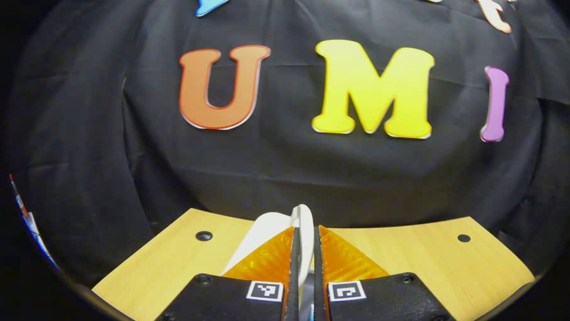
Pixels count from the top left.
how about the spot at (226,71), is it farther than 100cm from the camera No
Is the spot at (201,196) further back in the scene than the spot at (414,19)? Yes
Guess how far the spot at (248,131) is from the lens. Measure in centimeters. 52.8cm
